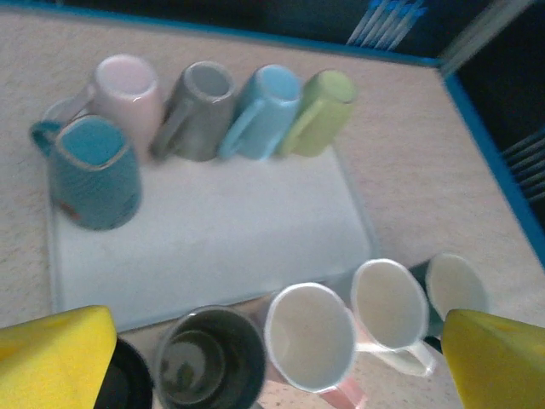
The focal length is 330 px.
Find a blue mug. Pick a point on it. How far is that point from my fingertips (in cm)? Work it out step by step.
Where the fingertips would meet: at (276, 325), depth: about 9.3 cm
Blue mug: at (95, 183), depth: about 27.5 cm
Forward = object depth - fingertip depth = 27.5 - 9.3 = 18.2 cm
Right of the fingertips: about -14.9 cm
Down from the fingertips: about -5.1 cm
Distance = sqrt(forward^2 + right^2 + down^2) = sqrt(18.2^2 + (-14.9)^2 + (-5.1)^2) = 24.1 cm
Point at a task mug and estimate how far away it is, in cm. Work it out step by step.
Location: (329, 93)
Opposite edges: (304, 155), (339, 71)
Span in the image = sqrt((339 - 304)^2 + (155 - 71)^2) = 91 px
Real span: about 12.1 cm
Distance = focal length * real span / span in the image = 330 * 12.1 / 91 = 43.9 cm
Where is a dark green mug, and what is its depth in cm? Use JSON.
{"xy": [449, 280], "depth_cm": 36.6}
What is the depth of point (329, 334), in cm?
29.1
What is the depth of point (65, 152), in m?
0.259
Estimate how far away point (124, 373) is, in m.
0.291
